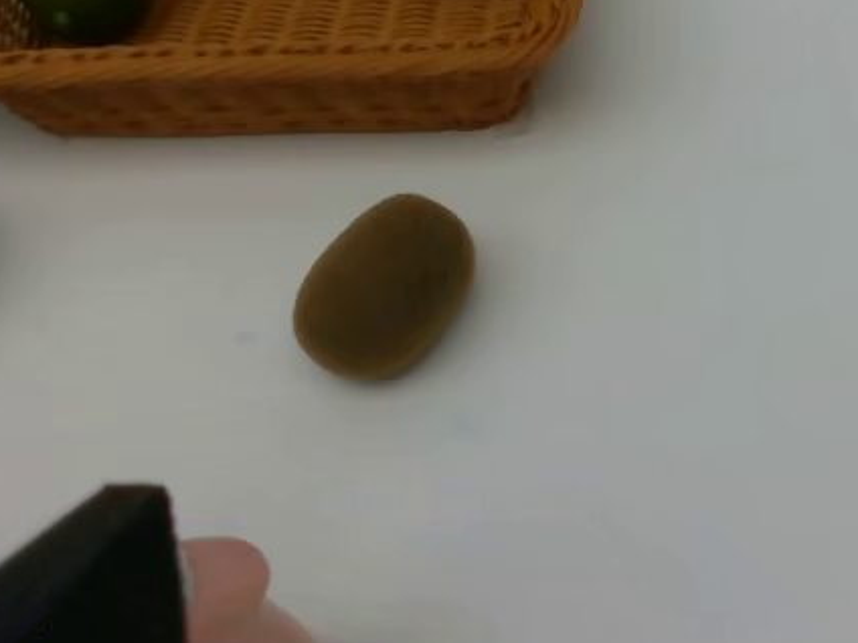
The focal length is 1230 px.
If the gripper sweeps from the far left of the camera view to the far right, does it pass the kiwi after or before passing its current position?
Answer:
before
From the camera's perspective, should a hand pushing the kiwi sideways away from the gripper start on its right or left side?
Answer:
right
